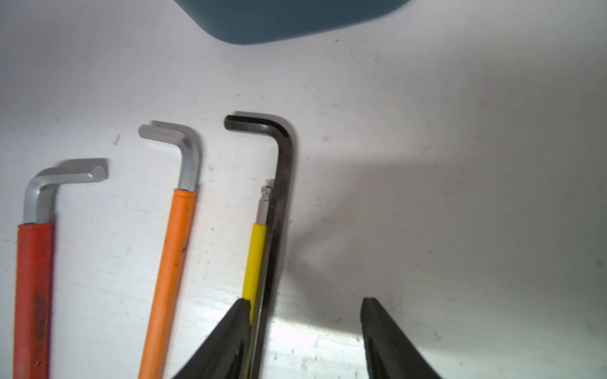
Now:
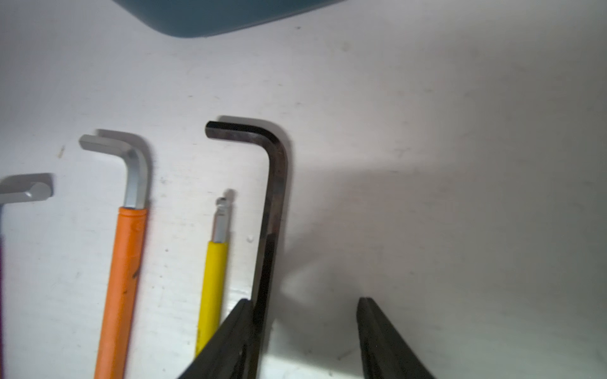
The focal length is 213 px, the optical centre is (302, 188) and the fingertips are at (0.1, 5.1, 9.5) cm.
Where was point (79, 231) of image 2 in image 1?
[131, 210]
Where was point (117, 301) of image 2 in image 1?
[169, 271]
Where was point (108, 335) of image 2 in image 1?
[160, 301]
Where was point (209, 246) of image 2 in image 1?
[253, 227]
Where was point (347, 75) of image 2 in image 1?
[377, 82]
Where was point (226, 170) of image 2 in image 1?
[268, 160]
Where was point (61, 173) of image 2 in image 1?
[116, 158]
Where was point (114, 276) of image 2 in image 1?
[168, 249]
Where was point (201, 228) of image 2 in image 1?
[245, 210]
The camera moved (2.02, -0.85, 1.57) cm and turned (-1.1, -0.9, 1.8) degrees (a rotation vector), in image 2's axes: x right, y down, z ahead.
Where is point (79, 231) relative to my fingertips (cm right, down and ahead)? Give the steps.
Same point in image 1: (131, 210)
Lens distortion: small
Corrected for the turn = (131, 210) rotated by (1.1, 0.9, -1.8) degrees = (137, 211)
Disparity in x = 137 - 79 = 58 px
Pixels from centre = 137 - 302 = -165 px
Depth = (focal length * move right - pixels from centre * move ahead) / disparity = (213 * 2.02 - (-165) * 1.57) / 58 = (430.26 - (-259.05)) / 58 = 689.31 / 58 = 11.9 cm
Right of the camera = (x - centre x) * depth / focal length = (79 - 302) * 11.9 / 213 = -12.5 cm
Down from the camera = (y - centre y) * depth / focal length = (231 - 188) * 11.9 / 213 = 2.4 cm
From the fingertips = (right, down, depth) - fingertips = (-12.5, 2.4, 11.9) - (0.1, 5.1, 9.5) = (-12.6, -2.7, 2.4) cm
Would closing now pinch that exact spot? no
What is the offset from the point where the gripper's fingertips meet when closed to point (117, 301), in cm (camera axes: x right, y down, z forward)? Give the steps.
Same point in image 1: (169, 271)
Lens distortion: small
Corrected for the turn = (169, 271) rotated by (1.1, 0.9, -1.8) degrees = (177, 270)
Disparity in x = 177 - 117 = 60 px
Pixels from centre = 177 - 302 = -125 px
Depth = (focal length * move right - pixels from centre * move ahead) / disparity = (213 * 2.02 - (-125) * 1.57) / 60 = (430.26 - (-196.25)) / 60 = 626.51 / 60 = 10.4 cm
Right of the camera ~ -9.1 cm
Down from the camera ~ 5.2 cm
From the fingertips = (right, down, depth) - fingertips = (-9.1, 5.2, 10.4) - (0.1, 5.1, 9.5) = (-9.2, 0.1, 0.9) cm
Would closing now pinch that exact spot? no
